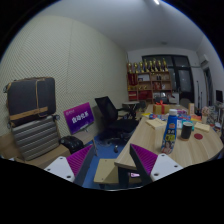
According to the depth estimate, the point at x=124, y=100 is 304 centimeters from the camera.
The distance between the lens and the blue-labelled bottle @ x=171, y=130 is 31 centimeters.
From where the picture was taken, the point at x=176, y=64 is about 229 centimeters away.
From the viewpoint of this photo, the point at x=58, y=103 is 111 centimeters away.
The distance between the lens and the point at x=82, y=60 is 138 centimeters.
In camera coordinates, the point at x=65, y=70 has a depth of 113 centimeters.
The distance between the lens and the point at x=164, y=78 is 264 centimeters.
